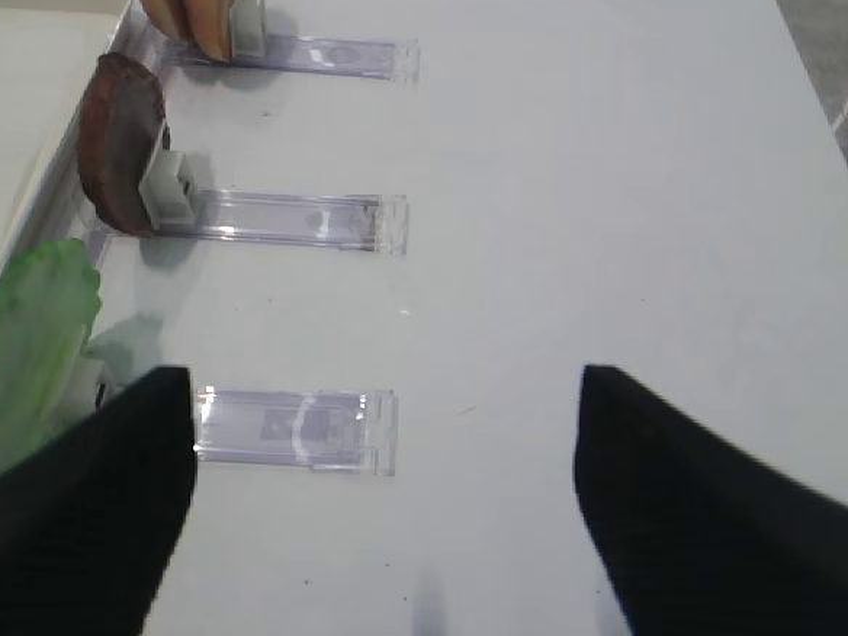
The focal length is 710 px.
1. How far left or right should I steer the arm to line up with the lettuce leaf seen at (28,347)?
13.1 cm to the left
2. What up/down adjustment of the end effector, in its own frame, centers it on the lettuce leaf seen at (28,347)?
5.6 cm down
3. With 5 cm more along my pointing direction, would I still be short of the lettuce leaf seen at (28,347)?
yes
